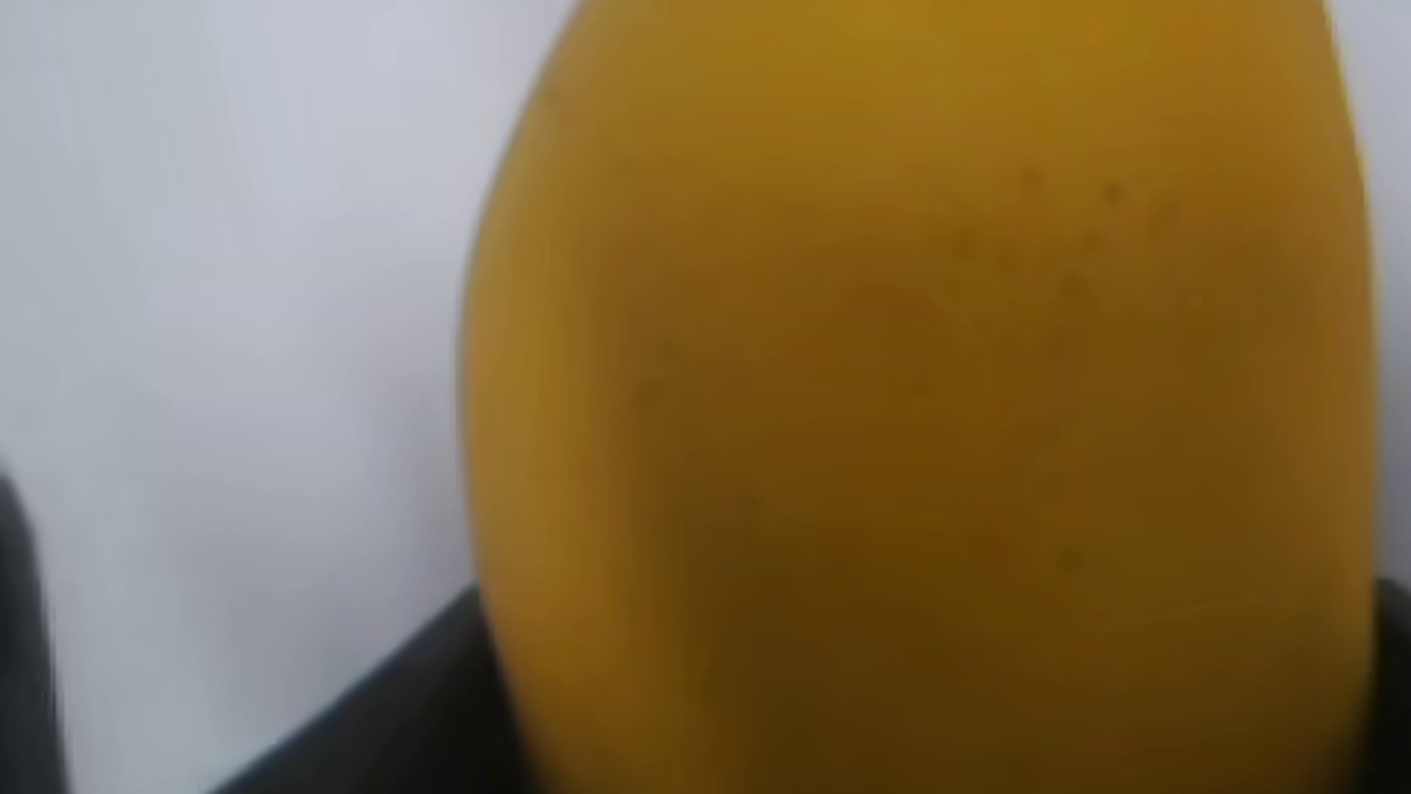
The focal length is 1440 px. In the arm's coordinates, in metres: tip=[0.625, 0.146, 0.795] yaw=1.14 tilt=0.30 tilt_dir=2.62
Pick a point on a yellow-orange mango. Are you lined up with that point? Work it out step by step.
Yellow-orange mango: at (933, 377)
Where the gripper would land: (942, 687)
Error right in the picture ≈ -0.003 m
Error up in the picture ≈ 0.030 m
Picture right, in the arm's axes = (cos(yaw), sin(yaw)) = (cos(1.14), sin(1.14)) = (0.418, 0.909)
Picture up, in the arm's axes = (-sin(yaw), cos(yaw)) = (-0.909, 0.418)
Move = error right × picture right + error up × picture up = -0.003 × (0.418, 0.909) + 0.030 × (-0.909, 0.418) = (-0.029, 0.010) m
New position = tip + move = (0.625, 0.146) + (-0.029, 0.010) = (0.596, 0.156) m
Distance to move = √((-0.029)² + 0.010²) = 0.031 m
Lined up (within 0.02 m)? 0.031 ≥ 0.02, so no
